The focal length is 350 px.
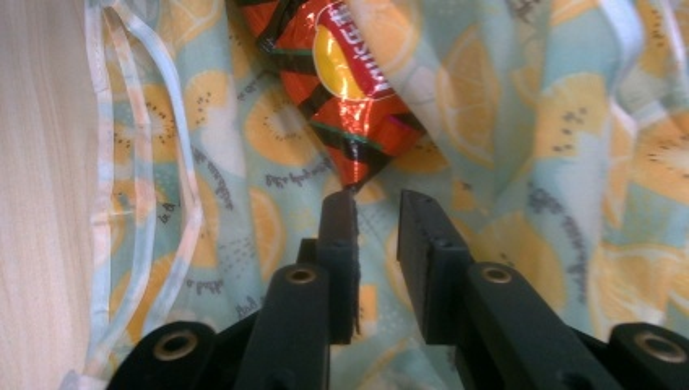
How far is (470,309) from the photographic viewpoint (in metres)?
0.07

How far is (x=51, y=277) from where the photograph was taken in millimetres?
158

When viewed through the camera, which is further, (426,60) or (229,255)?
(229,255)

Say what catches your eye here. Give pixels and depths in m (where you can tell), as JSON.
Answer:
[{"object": "packet", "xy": [350, 80], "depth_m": 0.135}, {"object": "cloth", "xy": [527, 163]}]

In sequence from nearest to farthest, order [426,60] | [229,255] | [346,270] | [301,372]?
[301,372] → [346,270] → [426,60] → [229,255]

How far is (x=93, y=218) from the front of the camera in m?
0.16

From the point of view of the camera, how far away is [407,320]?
0.501 feet

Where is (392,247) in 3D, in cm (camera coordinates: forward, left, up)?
(16.2, -2.2, -2.4)

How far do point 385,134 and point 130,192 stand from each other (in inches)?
4.75

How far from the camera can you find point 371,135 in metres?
0.14

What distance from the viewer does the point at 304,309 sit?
0.06 m

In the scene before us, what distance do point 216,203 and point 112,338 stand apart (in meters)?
0.07

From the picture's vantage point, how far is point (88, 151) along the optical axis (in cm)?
17.4

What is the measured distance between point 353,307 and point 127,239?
0.13 meters

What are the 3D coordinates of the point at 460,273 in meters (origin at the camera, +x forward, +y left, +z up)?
(0.074, -0.025, -0.017)

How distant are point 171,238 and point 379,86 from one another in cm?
11.1

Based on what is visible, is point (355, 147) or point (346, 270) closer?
point (346, 270)

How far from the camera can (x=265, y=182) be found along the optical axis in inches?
6.80
